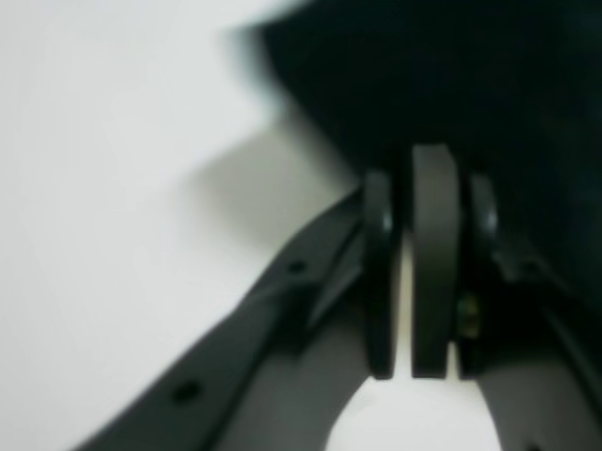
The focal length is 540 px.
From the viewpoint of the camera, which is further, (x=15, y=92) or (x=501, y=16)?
(x=15, y=92)

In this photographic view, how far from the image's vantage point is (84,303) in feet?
0.726

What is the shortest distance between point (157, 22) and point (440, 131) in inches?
3.96

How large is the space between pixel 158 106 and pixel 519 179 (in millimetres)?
124

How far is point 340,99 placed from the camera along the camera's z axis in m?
0.173

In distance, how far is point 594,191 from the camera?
0.155 meters

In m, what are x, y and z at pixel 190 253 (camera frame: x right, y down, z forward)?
(-0.037, 0.010, 0.203)

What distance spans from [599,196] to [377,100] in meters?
0.077

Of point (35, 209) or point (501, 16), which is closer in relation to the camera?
point (501, 16)

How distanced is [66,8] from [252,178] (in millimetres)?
85

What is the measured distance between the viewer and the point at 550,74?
0.156m

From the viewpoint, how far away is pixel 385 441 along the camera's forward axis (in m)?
0.188

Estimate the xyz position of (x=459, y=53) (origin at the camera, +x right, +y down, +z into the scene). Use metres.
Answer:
(0.049, -0.054, 0.161)

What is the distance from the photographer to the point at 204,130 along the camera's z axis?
0.193 metres

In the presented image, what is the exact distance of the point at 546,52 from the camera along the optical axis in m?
0.155

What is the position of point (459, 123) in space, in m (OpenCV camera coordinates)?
(0.050, -0.032, 0.164)

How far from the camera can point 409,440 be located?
0.607 ft

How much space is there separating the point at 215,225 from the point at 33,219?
71 mm

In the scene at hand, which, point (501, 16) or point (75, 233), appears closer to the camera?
point (501, 16)

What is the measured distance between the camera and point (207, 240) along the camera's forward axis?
200 mm

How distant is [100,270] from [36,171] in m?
0.042
